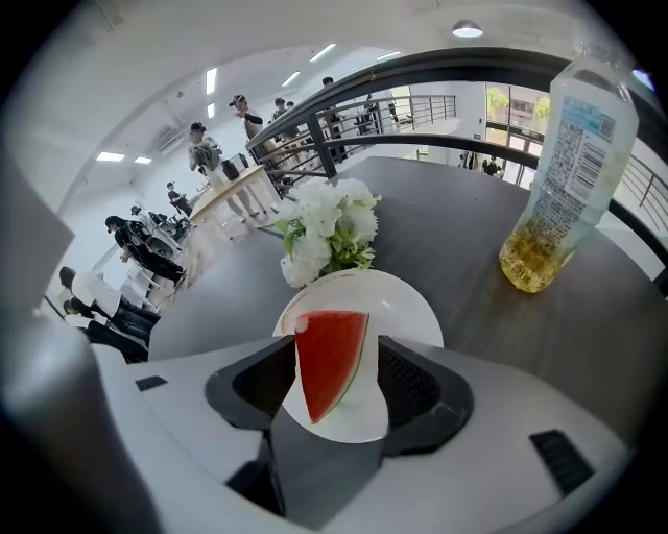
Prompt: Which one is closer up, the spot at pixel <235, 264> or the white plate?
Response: the white plate

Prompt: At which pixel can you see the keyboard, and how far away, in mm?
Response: No keyboard in view, so I can't say.

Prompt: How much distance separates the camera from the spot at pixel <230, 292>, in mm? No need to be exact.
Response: 228 millimetres

